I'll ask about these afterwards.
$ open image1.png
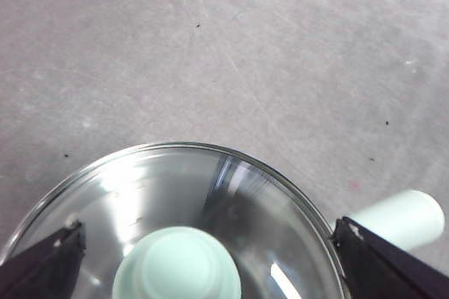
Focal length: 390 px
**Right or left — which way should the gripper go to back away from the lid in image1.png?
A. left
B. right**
B

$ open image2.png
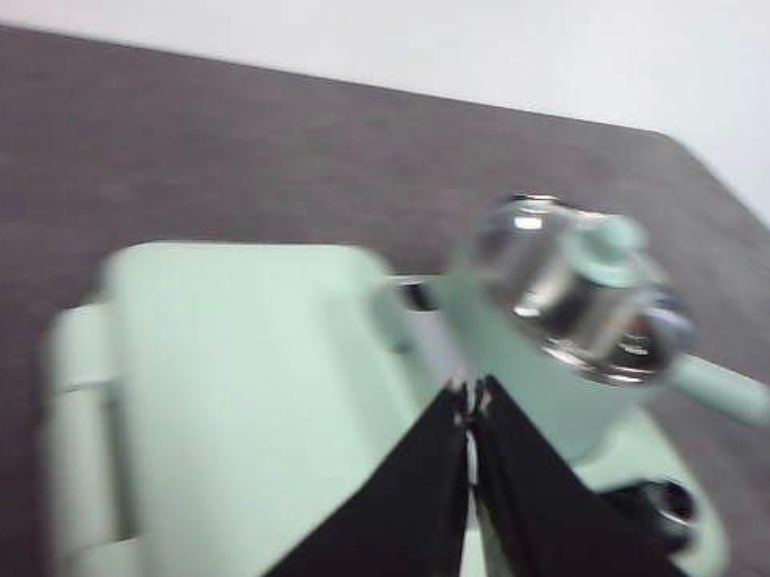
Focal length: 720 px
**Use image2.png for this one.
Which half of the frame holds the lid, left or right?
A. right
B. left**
A

